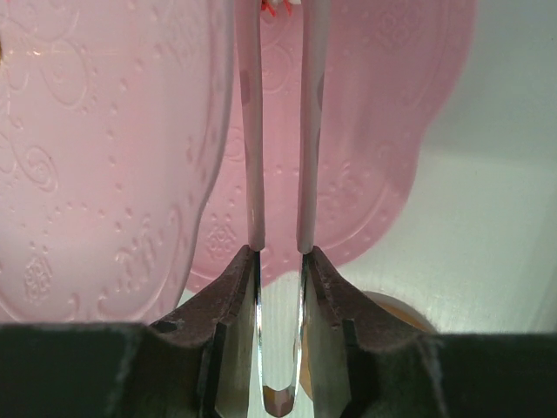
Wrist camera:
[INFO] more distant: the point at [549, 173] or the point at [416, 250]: The point at [416, 250].
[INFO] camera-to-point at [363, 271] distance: 198 mm.
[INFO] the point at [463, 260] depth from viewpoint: 175 mm.
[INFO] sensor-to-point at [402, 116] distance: 154 mm.
